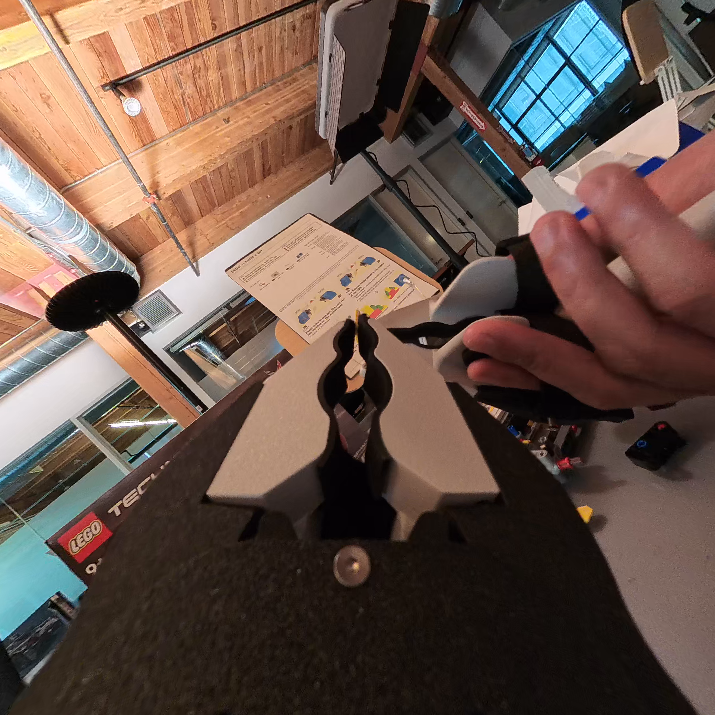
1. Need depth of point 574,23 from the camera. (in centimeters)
Close to 453.6 centimeters.
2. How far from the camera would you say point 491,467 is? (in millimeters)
The depth is 70 millimeters.
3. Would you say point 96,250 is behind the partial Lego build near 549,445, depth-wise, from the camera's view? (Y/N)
Y
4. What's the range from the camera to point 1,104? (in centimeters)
Around 188.7 centimeters.
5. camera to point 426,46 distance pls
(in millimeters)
The depth is 3652 millimeters.
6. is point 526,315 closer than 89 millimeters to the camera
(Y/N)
N
